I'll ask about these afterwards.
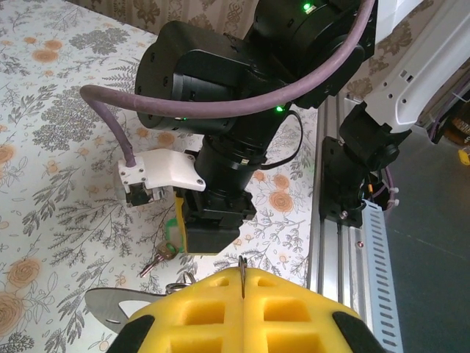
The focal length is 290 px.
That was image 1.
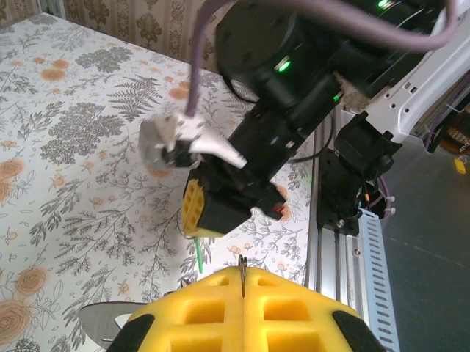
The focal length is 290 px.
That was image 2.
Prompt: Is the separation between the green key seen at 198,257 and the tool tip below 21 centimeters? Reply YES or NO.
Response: NO

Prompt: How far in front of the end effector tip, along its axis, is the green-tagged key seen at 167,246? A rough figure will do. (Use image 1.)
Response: 21 centimeters

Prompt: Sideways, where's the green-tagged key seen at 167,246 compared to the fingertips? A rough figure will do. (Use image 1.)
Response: left by 9 centimeters

